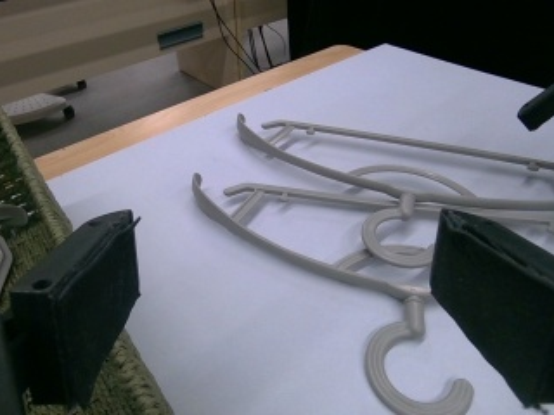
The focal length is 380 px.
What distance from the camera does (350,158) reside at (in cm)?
42.7

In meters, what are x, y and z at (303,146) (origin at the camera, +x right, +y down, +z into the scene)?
(0.031, -0.073, 0.446)

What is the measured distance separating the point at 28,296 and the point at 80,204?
1.124 feet

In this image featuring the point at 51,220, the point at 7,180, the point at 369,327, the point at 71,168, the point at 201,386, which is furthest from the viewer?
the point at 71,168

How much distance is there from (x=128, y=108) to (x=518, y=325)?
6.273ft

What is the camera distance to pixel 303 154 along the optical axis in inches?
17.05

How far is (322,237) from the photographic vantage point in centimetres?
33.5

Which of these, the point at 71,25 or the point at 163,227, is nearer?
the point at 163,227

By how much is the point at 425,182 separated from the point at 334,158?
0.096m

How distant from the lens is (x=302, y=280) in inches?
11.78

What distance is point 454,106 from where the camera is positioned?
20.34 inches

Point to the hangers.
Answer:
(399, 203)

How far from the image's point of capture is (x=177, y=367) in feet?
0.801

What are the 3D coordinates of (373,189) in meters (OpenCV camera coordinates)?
(0.091, -0.017, 0.366)

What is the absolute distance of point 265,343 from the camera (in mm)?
259

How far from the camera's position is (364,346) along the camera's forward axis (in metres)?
0.259

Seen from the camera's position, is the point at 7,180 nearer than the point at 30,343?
No

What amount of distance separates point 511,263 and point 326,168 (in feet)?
1.023
